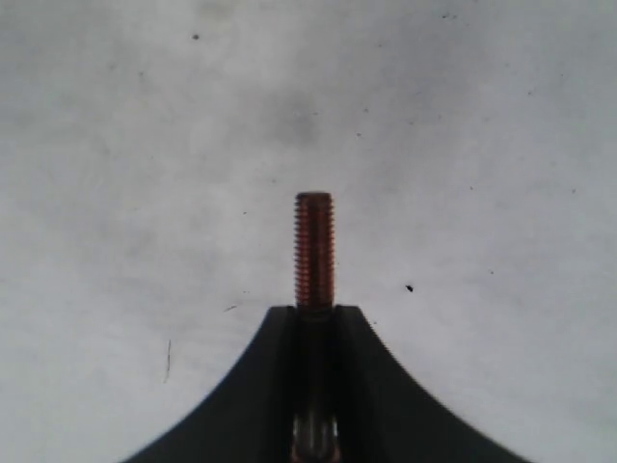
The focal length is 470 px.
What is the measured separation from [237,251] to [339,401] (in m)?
0.145

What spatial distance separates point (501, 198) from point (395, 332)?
0.089 metres

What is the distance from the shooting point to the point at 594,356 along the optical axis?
10.63 inches

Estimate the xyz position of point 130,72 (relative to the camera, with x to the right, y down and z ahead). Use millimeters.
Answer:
(-80, -62, 214)

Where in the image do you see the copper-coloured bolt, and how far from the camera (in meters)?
(314, 247), 0.112 meters

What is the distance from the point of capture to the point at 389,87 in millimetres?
228

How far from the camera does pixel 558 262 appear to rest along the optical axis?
0.256 metres

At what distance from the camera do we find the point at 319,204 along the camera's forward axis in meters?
0.111

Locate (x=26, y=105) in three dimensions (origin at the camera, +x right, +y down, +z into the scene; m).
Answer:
(-0.124, -0.047, 0.212)

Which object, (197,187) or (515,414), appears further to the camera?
(515,414)

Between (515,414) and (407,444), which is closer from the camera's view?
(407,444)

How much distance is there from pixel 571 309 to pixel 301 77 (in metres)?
0.191

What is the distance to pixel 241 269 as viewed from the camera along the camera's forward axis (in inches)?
9.40

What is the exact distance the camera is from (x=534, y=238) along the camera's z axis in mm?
252

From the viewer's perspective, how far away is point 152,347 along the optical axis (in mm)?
244

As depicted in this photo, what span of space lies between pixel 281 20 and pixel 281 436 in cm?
18.7

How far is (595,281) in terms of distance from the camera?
261mm

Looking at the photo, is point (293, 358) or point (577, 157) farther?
point (577, 157)
